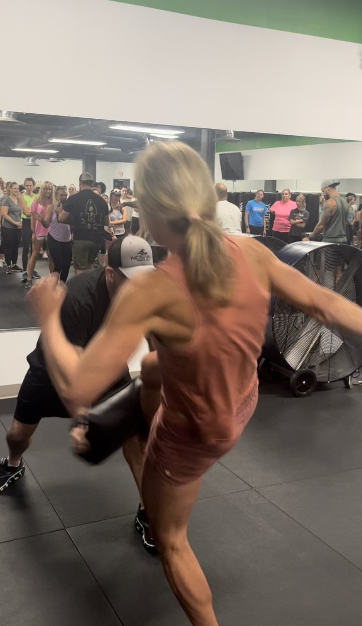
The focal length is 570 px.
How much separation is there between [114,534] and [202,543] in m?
0.37

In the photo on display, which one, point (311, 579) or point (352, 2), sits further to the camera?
point (352, 2)

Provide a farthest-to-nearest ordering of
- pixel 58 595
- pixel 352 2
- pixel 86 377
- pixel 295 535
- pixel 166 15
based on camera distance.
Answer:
pixel 352 2, pixel 166 15, pixel 295 535, pixel 58 595, pixel 86 377

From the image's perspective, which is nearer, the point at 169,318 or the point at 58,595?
the point at 169,318

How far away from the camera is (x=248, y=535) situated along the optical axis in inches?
95.7

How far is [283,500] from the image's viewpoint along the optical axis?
2.72 metres

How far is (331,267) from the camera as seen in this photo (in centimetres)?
401

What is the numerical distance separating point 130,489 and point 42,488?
0.42 meters

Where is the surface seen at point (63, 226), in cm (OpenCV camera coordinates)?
(-82, -61, 401)

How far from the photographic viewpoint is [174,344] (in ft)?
4.20

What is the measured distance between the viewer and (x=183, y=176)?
1.24 meters

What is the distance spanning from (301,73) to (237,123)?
0.75 metres

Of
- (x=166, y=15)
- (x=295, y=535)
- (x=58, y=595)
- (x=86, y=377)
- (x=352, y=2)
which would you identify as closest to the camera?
(x=86, y=377)

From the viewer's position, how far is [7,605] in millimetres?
1975

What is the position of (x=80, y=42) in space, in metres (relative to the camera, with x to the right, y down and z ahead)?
(-0.66, -1.80, 3.79)

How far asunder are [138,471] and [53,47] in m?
2.84

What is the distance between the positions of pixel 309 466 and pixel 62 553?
1421mm

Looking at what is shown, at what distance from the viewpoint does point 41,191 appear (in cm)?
388

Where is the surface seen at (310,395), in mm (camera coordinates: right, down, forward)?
(967, 617, 4249)

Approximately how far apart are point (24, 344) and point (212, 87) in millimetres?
2340

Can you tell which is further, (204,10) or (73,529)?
(204,10)

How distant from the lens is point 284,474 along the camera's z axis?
2.99 meters

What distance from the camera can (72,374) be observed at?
1195mm
